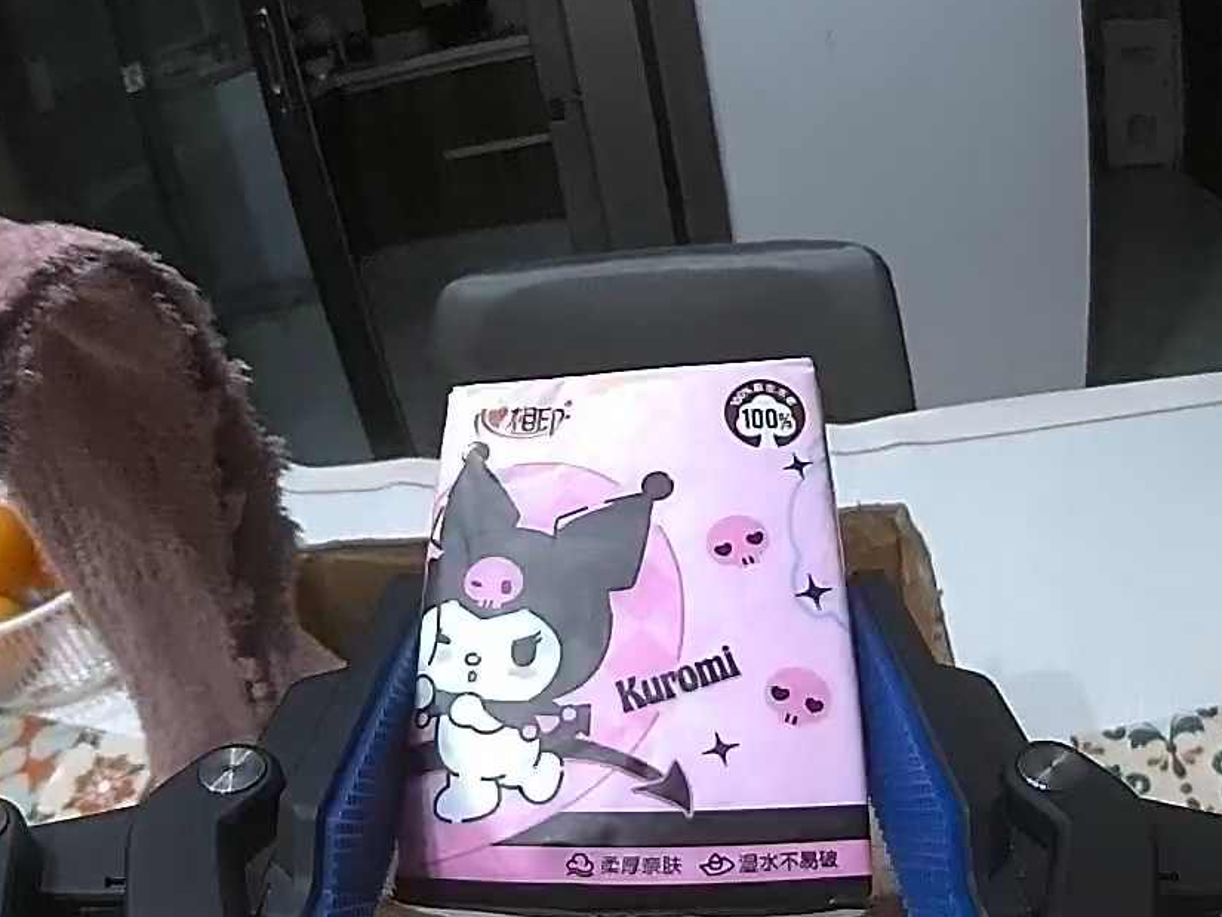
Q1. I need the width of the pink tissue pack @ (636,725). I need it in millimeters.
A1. 48

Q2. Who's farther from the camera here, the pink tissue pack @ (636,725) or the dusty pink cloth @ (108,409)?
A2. dusty pink cloth

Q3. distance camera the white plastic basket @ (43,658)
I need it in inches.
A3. 18.2

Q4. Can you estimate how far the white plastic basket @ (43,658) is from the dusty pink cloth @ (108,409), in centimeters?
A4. 46.6

